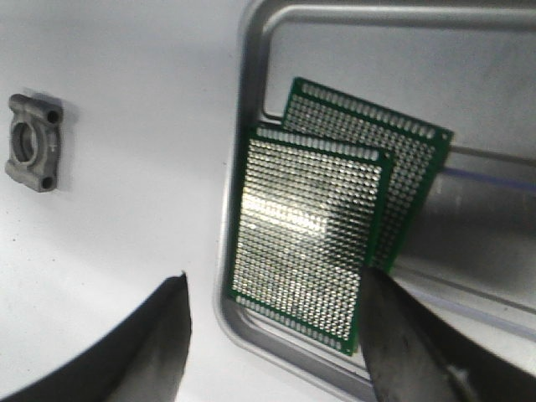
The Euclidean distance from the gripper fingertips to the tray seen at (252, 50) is 3.9 inches.
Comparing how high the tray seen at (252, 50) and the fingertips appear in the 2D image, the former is higher.
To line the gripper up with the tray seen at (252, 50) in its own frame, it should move 0.3 inches left and 2.6 inches up.
